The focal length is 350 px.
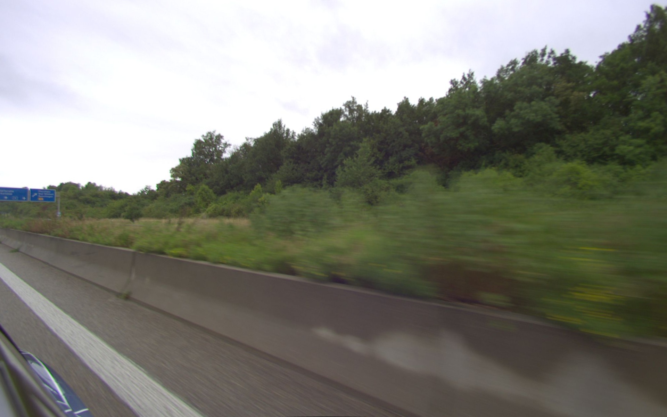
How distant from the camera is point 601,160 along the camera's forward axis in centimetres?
3179

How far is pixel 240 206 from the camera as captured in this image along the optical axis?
5223 centimetres

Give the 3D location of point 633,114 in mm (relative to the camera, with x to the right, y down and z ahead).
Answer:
(26250, -7807, 29835)

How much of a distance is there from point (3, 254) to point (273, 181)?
4459 cm

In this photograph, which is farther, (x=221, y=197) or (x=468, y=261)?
(x=221, y=197)

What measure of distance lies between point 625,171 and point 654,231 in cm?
3103

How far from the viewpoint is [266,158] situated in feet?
218

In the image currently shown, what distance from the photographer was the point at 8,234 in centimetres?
1741

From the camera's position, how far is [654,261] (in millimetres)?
1898

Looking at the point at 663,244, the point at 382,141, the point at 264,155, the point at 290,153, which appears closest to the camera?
the point at 663,244

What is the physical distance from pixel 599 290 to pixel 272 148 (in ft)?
217

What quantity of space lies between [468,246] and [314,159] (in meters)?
54.8

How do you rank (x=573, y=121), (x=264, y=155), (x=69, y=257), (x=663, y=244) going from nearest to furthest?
(x=663, y=244) < (x=69, y=257) < (x=573, y=121) < (x=264, y=155)

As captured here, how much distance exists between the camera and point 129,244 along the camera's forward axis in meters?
7.77

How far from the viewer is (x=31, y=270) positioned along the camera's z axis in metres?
9.34

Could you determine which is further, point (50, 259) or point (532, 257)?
point (50, 259)

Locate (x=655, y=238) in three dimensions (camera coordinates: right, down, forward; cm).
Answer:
(196, 18, 207)

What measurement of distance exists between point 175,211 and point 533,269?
74.5m

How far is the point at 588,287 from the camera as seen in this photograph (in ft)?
6.74

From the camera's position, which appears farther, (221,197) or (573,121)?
(221,197)

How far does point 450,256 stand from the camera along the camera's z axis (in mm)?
2593

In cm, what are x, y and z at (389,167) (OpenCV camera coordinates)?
(817, -511, 4597)

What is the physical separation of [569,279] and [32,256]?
15234mm
